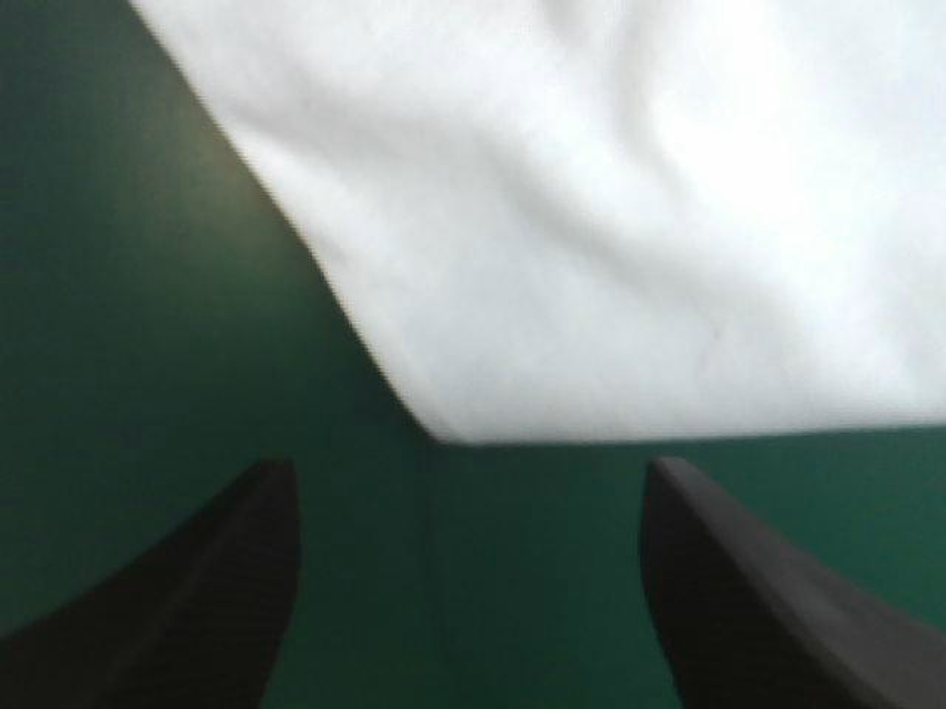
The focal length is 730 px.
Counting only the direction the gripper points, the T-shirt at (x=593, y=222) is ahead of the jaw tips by 3 centimetres.
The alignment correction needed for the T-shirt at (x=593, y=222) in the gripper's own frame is 2 centimetres right and 4 centimetres up.
